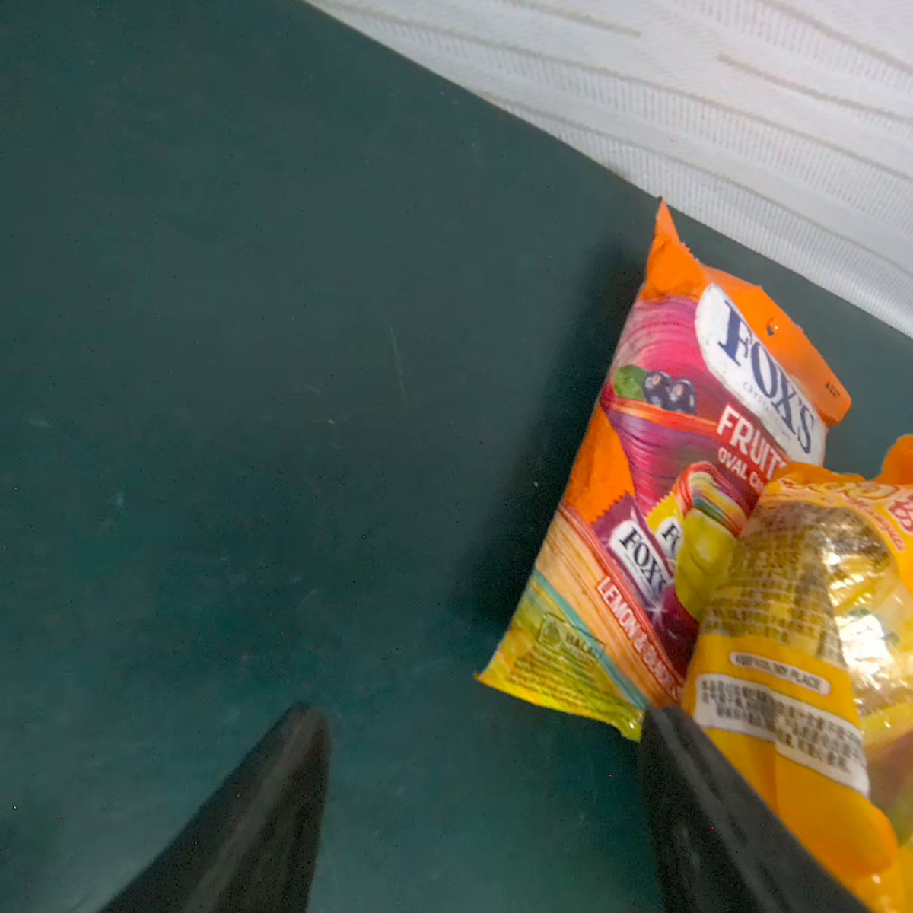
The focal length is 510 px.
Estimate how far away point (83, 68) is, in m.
0.129
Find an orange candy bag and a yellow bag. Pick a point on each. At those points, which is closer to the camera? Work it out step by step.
Orange candy bag: pixel (720, 401), depth ≈ 17.0 cm
Yellow bag: pixel (882, 543), depth ≈ 14.7 cm
Comparison: 14.7 < 17.0
Answer: yellow bag
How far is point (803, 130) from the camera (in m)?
0.197
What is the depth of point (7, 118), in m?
0.120
